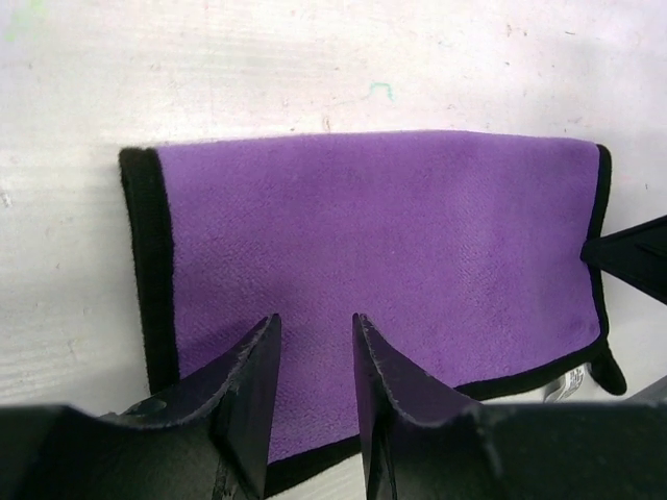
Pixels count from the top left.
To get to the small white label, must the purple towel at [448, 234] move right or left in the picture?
right
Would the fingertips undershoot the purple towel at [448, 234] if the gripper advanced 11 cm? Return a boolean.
false
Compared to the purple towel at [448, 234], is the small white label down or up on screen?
down
